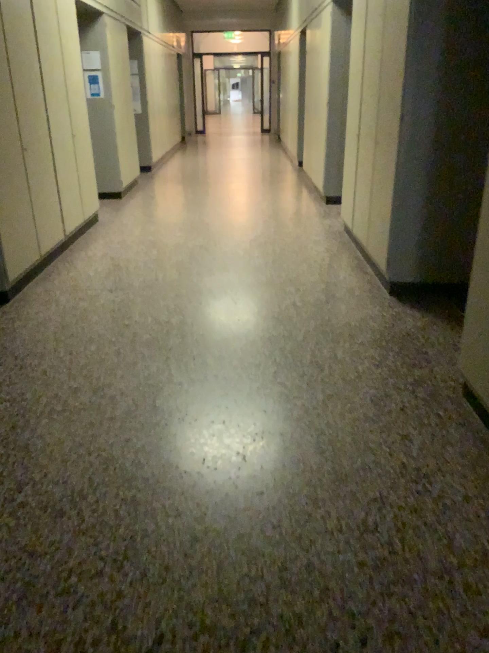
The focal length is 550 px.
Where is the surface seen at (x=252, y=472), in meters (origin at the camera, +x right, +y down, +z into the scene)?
(0.03, 0.59, 2.10)

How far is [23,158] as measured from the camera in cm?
390

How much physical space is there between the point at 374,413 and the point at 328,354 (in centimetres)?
60

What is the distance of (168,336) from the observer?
127 inches

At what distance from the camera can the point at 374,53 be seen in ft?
12.8

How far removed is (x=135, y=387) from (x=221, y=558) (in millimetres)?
1174

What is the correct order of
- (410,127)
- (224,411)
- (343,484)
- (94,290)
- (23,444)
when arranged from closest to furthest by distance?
(343,484)
(23,444)
(224,411)
(410,127)
(94,290)

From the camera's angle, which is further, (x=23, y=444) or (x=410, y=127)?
(x=410, y=127)

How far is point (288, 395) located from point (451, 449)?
77 cm

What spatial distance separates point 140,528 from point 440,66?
3.02 m

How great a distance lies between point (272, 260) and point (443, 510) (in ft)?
9.79

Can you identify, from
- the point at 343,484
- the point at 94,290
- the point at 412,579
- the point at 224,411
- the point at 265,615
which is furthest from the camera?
the point at 94,290

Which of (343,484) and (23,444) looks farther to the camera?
(23,444)

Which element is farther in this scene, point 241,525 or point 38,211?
point 38,211

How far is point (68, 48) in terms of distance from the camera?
4973 mm

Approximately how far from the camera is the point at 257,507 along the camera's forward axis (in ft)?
6.30

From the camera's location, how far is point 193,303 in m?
3.72

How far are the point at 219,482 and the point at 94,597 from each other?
0.61 m

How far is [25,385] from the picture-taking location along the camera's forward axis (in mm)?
2744

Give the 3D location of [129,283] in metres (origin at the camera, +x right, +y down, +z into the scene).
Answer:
(-0.86, -0.27, 4.12)

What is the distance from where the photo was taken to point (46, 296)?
390 centimetres

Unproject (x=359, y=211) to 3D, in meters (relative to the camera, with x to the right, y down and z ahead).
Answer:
(0.95, -0.88, 4.47)

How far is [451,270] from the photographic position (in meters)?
3.71
